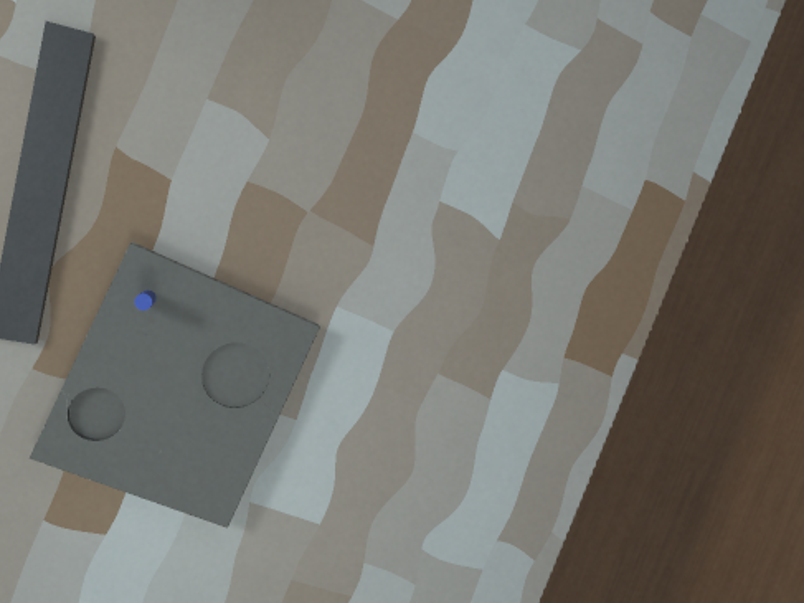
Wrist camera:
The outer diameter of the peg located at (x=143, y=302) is 0.8 centimetres.
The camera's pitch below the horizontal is 75 deg.
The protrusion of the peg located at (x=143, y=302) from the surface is 2.6 centimetres.
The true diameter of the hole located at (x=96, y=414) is 2.9 centimetres.
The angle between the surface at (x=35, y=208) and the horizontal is 0 deg.
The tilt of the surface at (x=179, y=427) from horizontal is 0 deg.
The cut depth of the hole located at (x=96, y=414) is 0.5 centimetres.
